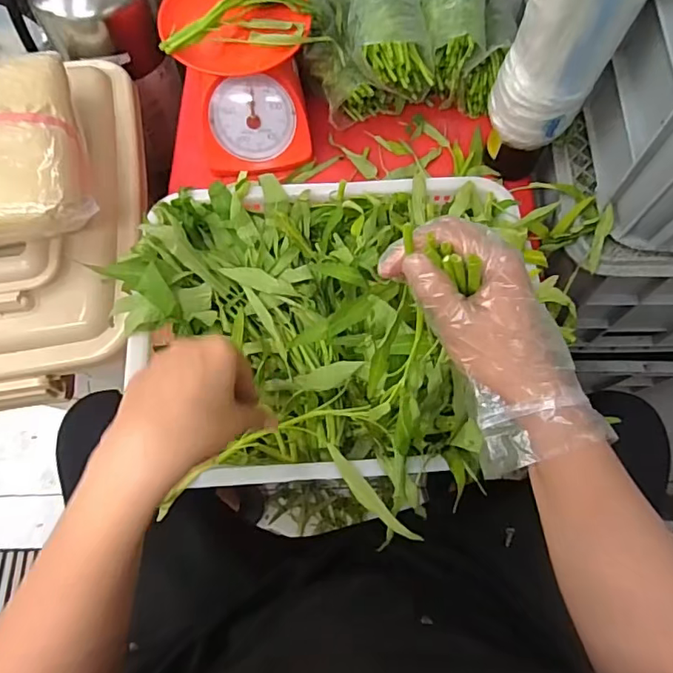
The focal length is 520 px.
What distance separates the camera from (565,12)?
0.450m

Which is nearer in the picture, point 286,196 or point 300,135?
point 286,196

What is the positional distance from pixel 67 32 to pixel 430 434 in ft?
2.490

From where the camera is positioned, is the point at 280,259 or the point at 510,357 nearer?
the point at 510,357

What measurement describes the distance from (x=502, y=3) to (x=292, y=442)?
0.623 m

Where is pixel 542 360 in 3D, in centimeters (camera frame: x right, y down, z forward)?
(12.4, 1.4, 31.3)

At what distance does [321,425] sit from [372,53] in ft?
1.484

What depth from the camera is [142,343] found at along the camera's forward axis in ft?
1.658

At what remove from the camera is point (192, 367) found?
1.171 feet

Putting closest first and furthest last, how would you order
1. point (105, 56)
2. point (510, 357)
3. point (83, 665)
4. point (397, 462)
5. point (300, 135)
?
point (510, 357) < point (83, 665) < point (397, 462) < point (300, 135) < point (105, 56)

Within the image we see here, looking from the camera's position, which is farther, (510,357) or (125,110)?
(125,110)

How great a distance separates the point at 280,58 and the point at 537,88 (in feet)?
0.924

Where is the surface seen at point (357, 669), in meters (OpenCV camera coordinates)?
(0.013, 0.189, 0.309)

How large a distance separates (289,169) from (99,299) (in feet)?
0.939

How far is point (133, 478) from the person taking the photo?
32.0 centimetres

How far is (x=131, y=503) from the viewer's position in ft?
1.052

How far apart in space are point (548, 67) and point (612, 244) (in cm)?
21.2

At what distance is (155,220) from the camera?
1.801ft

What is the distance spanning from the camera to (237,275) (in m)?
0.524

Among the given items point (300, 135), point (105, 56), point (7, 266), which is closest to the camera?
point (7, 266)

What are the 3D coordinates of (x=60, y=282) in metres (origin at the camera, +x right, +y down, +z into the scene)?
(-0.322, -0.065, 0.623)

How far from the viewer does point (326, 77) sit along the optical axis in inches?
26.12

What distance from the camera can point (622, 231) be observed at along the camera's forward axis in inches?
22.54
